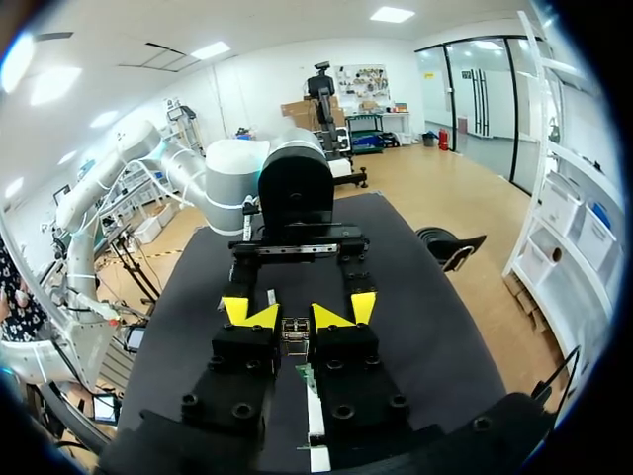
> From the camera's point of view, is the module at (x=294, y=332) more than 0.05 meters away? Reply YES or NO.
YES.
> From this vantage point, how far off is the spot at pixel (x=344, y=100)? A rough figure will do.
That's 3.4 meters.
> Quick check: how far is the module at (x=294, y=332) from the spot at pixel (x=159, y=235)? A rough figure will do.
Close to 3.3 meters.
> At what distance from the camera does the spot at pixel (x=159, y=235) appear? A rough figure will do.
Estimated at 2.6 meters.
